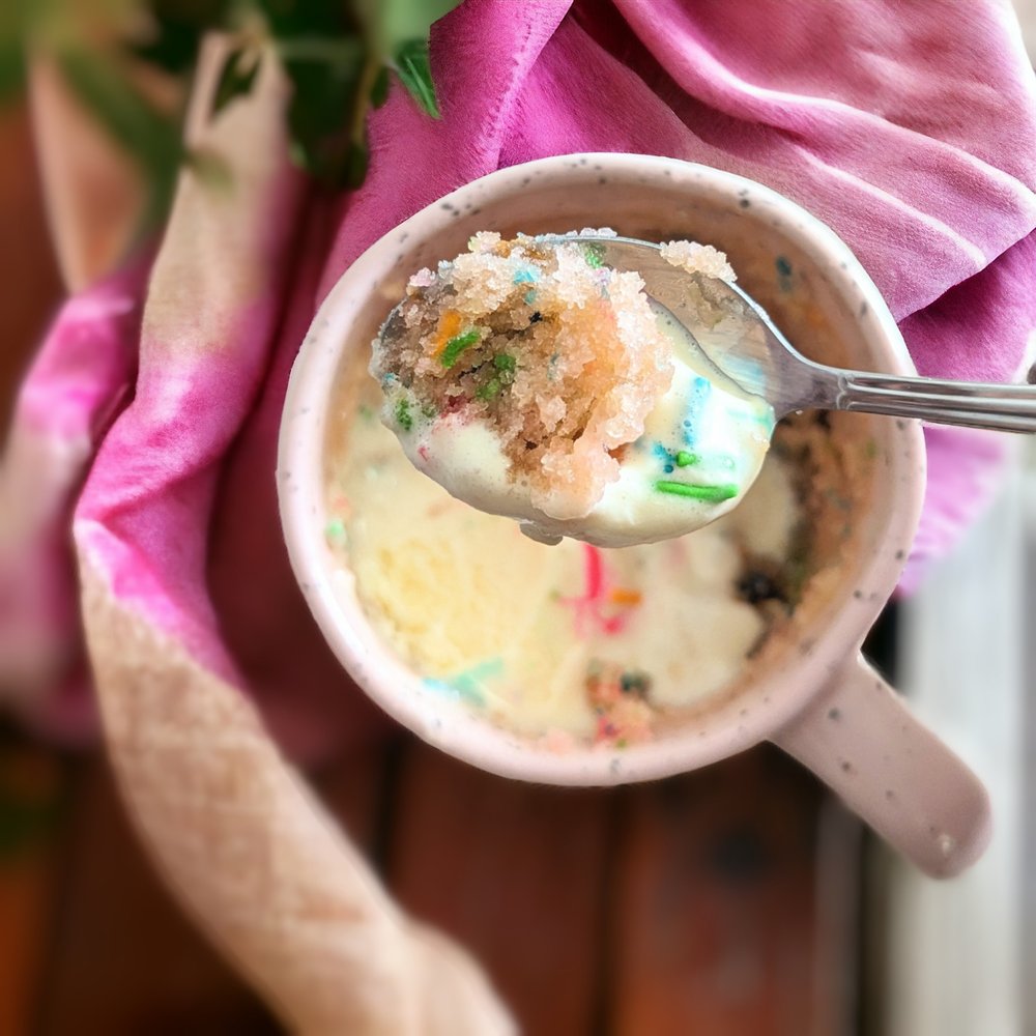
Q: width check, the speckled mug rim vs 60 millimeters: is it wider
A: yep
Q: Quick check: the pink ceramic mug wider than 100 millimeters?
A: nope
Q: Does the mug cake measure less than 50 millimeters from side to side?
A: nope
